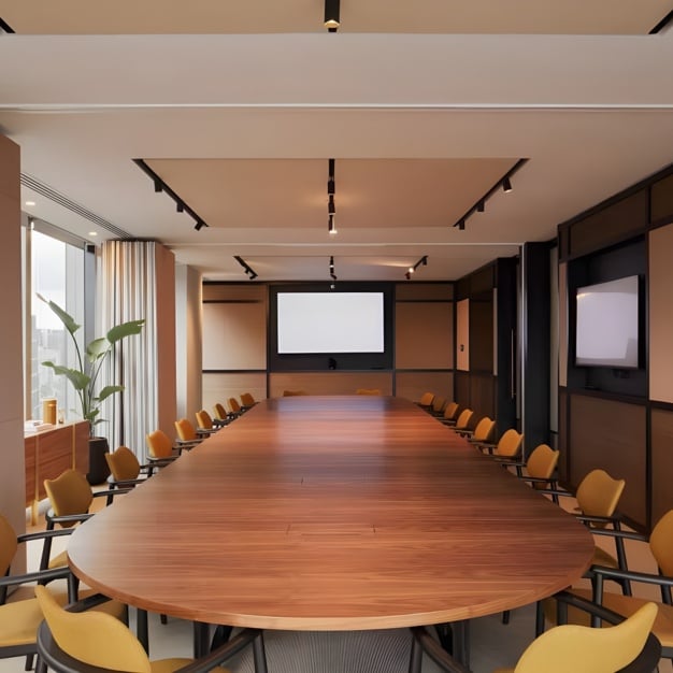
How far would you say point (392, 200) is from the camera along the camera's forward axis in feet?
18.4

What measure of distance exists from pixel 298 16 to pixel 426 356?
10510 millimetres

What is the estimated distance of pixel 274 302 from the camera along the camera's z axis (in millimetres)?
12688

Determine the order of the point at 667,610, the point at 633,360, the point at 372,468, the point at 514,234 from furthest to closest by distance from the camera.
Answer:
the point at 514,234
the point at 633,360
the point at 372,468
the point at 667,610

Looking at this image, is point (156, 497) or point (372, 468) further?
point (372, 468)

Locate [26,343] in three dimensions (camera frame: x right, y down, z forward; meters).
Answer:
(-3.25, 0.07, 6.35)

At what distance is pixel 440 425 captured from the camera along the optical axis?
495cm

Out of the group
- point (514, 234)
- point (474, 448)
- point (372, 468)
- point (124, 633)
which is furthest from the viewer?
point (514, 234)

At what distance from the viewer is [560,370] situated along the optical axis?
22.0 feet

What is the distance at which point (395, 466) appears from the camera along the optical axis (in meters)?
3.31

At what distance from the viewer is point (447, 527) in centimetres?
220

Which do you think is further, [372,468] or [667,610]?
[372,468]

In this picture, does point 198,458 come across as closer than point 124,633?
No

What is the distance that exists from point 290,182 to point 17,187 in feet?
6.71

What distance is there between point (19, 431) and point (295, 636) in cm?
206

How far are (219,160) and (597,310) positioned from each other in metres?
3.74

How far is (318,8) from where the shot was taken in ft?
7.67

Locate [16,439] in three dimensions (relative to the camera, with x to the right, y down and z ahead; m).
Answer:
(-1.92, 0.62, 3.64)

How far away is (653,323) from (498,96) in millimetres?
2580

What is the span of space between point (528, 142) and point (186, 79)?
7.20 feet

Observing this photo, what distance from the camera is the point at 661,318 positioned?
4609 millimetres

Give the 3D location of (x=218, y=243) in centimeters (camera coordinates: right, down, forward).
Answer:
(-151, -119, 778)

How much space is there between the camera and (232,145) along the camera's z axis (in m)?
3.95
